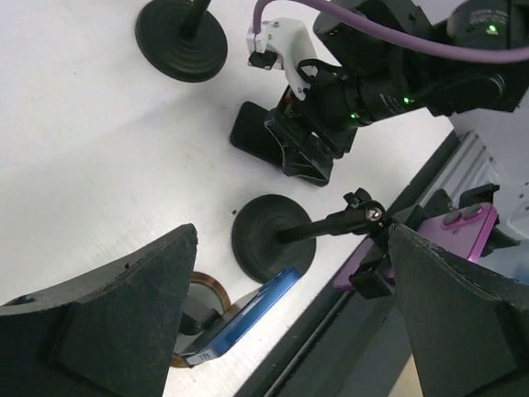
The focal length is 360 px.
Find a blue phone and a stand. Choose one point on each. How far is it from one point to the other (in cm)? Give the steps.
Blue phone: at (245, 312), depth ~ 20.1 cm
Stand: at (180, 38), depth ~ 43.1 cm
Offset in the image plane ~ 27.5 cm
Depth offset = 43.1 - 20.1 = 23.0 cm
Distance = sqrt(offset in the image plane**2 + depth offset**2) = sqrt(27.5**2 + 23.0**2) = 35.9 cm
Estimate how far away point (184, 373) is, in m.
0.356
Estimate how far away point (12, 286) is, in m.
0.303
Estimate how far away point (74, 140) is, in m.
0.357
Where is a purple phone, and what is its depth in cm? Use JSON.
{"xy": [462, 231], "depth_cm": 25.3}
